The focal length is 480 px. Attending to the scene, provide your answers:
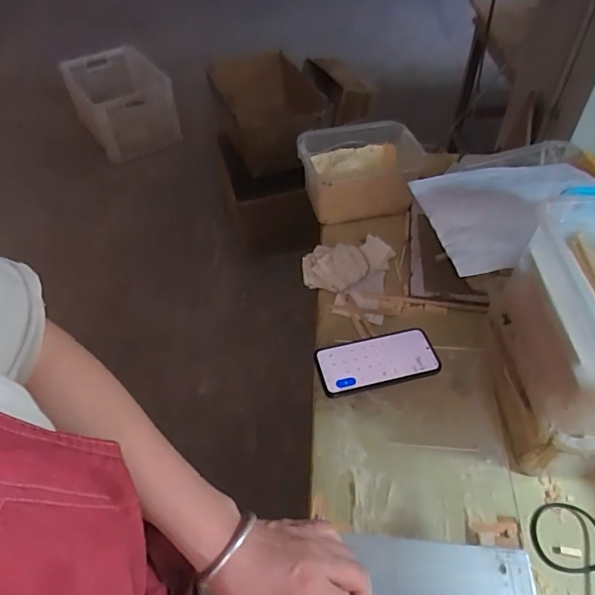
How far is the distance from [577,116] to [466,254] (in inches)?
30.95

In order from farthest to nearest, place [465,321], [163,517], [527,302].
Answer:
[465,321] > [527,302] > [163,517]

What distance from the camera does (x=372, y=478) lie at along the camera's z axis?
26.30 inches

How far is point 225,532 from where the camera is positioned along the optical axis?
0.40 metres

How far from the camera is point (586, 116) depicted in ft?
3.92

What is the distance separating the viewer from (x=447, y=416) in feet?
2.39

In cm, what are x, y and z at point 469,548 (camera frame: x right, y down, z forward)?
(18.4, 26.8, 51.7)

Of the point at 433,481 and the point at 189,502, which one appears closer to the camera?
the point at 189,502

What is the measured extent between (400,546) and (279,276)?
1.59 metres

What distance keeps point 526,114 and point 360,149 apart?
27.82 inches

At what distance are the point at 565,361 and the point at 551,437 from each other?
0.09 metres

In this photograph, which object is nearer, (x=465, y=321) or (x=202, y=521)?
(x=202, y=521)

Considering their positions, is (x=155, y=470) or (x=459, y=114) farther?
(x=459, y=114)

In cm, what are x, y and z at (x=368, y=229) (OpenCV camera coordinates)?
(15.2, -14.7, 103.8)

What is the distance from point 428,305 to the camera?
88.1cm

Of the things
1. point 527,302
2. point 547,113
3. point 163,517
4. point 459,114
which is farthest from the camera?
point 459,114

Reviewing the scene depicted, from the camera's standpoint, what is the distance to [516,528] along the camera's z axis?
537 millimetres

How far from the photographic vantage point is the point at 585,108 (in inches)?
46.34

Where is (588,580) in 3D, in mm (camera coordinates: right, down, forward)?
(351, 341, 584)

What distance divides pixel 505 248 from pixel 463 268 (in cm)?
7.1

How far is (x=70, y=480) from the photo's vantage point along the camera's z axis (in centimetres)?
22.7

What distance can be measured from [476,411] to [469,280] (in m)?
0.27

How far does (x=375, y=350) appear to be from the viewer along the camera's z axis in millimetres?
680
